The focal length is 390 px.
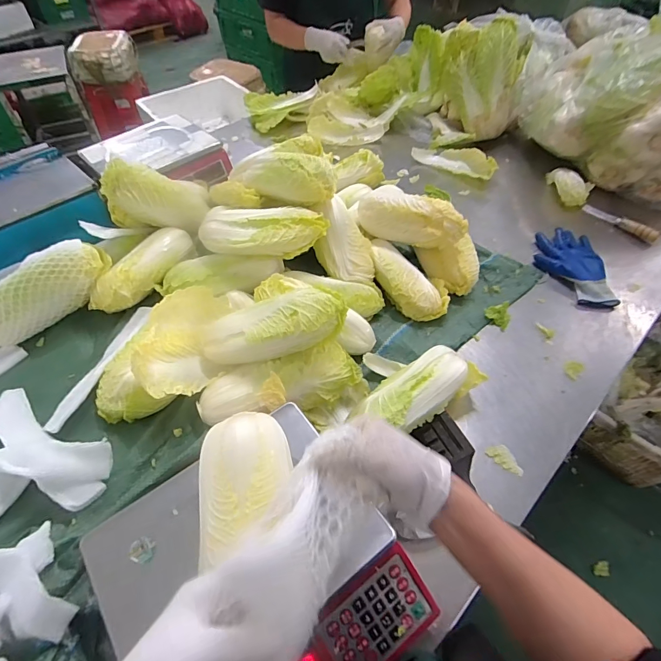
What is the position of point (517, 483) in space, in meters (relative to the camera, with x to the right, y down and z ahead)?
(0.277, 0.226, 0.585)

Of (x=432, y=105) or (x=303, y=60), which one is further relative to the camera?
(x=303, y=60)

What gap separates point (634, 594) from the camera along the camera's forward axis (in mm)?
1211

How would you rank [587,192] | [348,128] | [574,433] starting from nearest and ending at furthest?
[574,433] → [587,192] → [348,128]

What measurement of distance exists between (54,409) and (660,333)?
1.80 metres

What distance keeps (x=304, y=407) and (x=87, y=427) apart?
0.34m

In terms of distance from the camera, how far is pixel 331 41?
49.50 inches

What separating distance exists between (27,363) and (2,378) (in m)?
0.04

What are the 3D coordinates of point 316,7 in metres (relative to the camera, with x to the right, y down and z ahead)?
(-0.050, -1.123, 1.369)

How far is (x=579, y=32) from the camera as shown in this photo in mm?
1914

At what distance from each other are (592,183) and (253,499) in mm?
1187

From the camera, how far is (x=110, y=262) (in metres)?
0.75

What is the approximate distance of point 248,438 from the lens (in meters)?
0.42

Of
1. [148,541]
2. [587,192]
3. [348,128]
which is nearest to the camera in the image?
[148,541]

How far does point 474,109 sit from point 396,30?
0.42 m

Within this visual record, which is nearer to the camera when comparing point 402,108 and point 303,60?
point 402,108

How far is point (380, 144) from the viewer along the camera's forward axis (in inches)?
47.56

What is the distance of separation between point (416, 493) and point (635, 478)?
4.381 ft

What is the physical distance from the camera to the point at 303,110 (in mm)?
1282

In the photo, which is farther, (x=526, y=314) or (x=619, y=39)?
(x=619, y=39)

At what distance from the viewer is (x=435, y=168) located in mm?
1111

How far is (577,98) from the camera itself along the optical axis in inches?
38.81

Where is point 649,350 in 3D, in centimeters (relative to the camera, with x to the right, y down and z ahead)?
(114.5, 7.3, 141.5)
